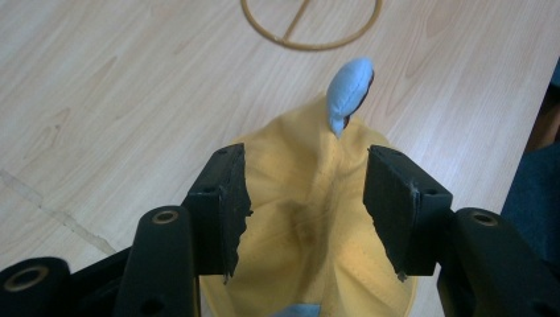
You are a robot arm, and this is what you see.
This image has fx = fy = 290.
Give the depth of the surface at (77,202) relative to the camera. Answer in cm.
26.0 cm
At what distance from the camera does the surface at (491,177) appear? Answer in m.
0.261 m
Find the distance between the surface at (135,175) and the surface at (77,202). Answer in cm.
5.6 cm
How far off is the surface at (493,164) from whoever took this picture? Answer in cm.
26.5 cm
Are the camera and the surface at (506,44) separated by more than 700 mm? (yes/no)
No
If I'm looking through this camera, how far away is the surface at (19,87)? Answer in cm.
29.8 cm
